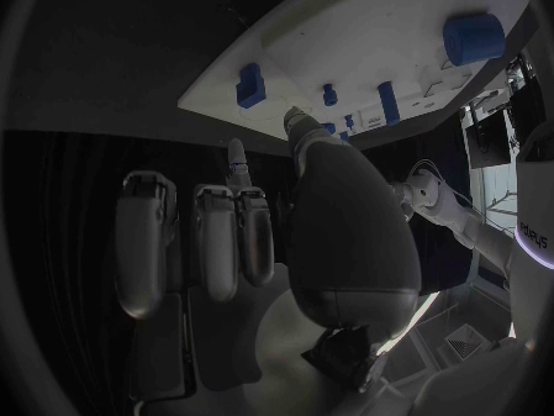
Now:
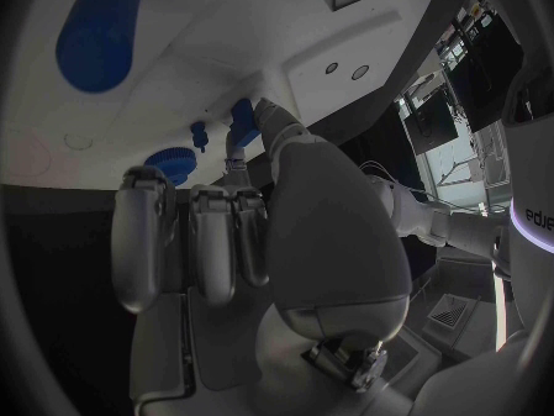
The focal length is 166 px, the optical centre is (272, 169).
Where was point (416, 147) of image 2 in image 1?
[472, 160]
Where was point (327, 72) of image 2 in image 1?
[412, 104]
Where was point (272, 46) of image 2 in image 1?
[395, 94]
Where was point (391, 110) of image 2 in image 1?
[455, 117]
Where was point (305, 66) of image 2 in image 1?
[405, 102]
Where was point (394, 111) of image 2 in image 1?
[457, 119]
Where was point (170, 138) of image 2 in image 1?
[334, 118]
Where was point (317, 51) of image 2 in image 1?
[411, 97]
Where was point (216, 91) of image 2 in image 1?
[367, 105]
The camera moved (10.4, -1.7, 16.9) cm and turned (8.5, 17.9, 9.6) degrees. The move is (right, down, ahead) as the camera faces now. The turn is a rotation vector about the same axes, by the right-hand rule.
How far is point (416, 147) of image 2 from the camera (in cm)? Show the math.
In image 1: (472, 160)
Lens distortion: too large to triangulate
Depth by eye: about 115.6 cm
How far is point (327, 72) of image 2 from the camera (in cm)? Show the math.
In image 1: (412, 104)
Lens distortion: too large to triangulate
Depth by eye: about 14.0 cm
